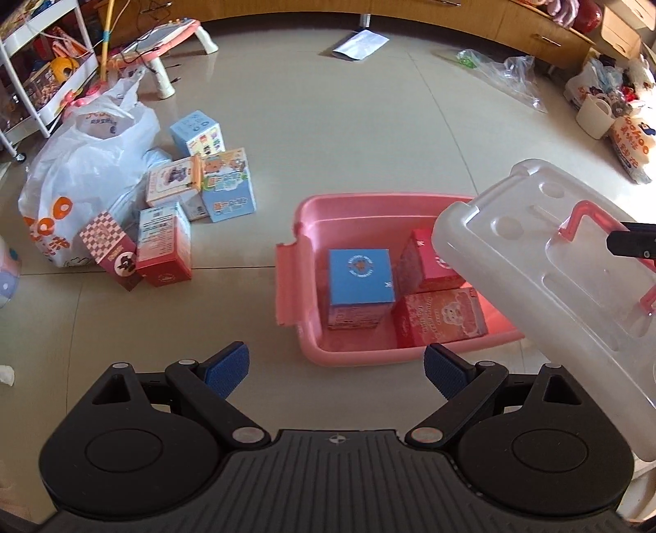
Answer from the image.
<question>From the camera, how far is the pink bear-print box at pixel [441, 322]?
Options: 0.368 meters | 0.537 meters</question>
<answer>0.368 meters</answer>
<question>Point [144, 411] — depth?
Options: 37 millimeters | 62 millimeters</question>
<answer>62 millimeters</answer>
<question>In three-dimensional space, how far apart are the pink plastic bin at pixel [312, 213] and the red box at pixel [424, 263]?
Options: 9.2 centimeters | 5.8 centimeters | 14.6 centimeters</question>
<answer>14.6 centimeters</answer>
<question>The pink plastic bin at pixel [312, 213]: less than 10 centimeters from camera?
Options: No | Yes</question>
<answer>No</answer>
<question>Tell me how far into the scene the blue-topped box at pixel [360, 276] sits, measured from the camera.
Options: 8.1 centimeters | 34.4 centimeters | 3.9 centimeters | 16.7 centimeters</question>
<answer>34.4 centimeters</answer>
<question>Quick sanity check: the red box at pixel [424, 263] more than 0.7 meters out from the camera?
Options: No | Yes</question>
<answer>No</answer>
